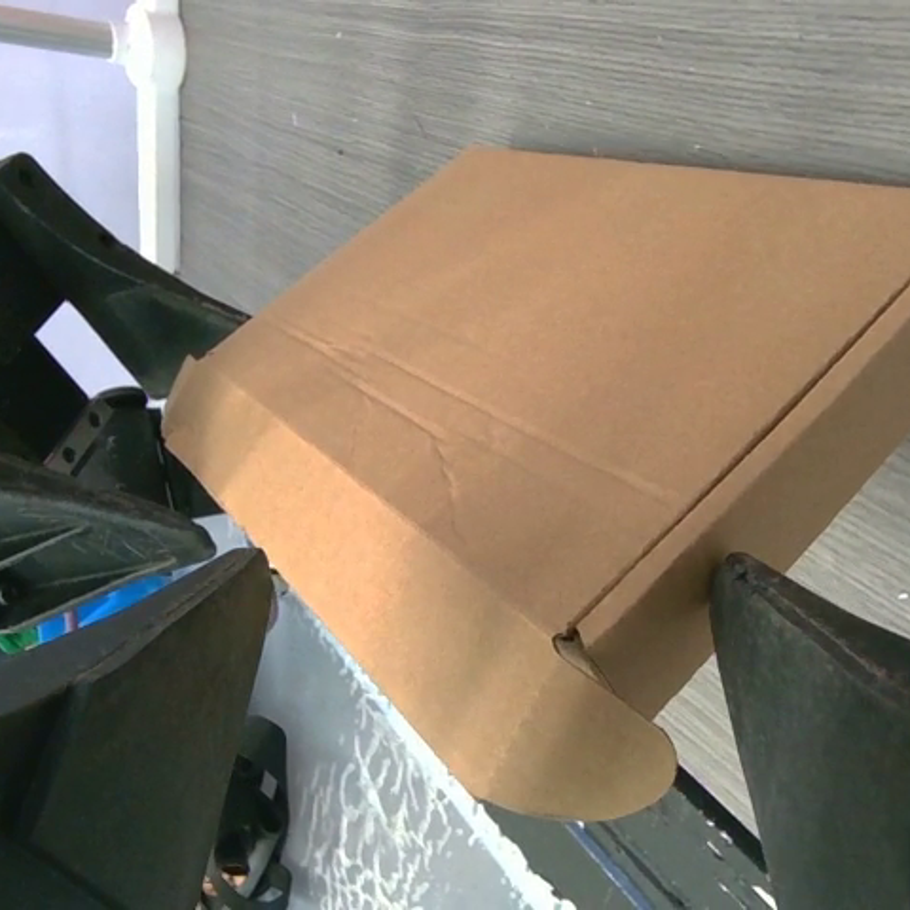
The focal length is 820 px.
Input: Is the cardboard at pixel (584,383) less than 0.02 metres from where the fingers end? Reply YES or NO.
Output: NO
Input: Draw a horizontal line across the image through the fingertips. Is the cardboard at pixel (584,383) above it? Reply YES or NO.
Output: YES
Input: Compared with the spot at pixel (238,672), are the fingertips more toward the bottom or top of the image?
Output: top
